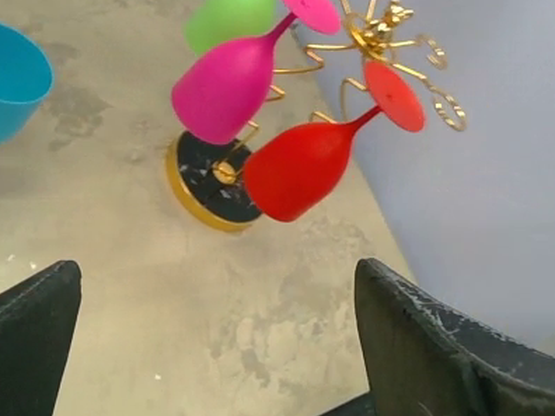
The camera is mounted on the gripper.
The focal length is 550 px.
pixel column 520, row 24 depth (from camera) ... 834 mm
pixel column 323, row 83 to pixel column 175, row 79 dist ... 385 mm
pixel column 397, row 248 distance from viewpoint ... 955 mm
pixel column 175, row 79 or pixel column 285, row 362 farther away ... pixel column 175, row 79
